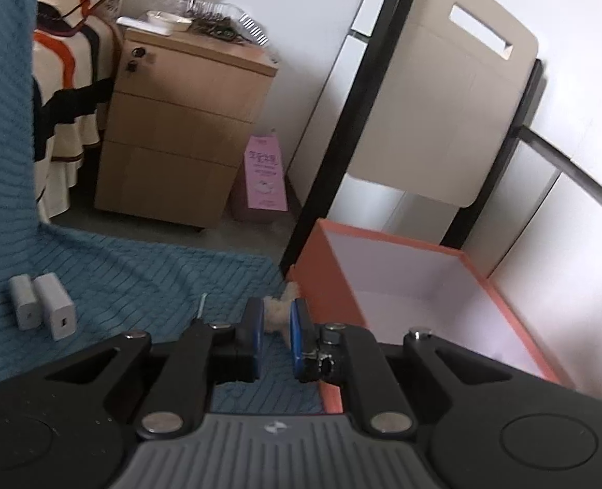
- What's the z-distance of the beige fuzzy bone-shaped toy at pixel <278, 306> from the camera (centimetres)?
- 48.1 centimeters
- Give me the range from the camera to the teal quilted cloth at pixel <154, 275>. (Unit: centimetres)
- 48.9 centimeters
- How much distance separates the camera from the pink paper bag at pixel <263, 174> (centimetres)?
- 141.4 centimeters
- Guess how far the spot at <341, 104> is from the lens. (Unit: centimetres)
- 134.8 centimeters
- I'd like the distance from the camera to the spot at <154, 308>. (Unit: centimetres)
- 44.8 centimeters
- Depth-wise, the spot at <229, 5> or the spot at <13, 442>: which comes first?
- the spot at <13, 442>
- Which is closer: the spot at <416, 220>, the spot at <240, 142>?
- the spot at <416, 220>
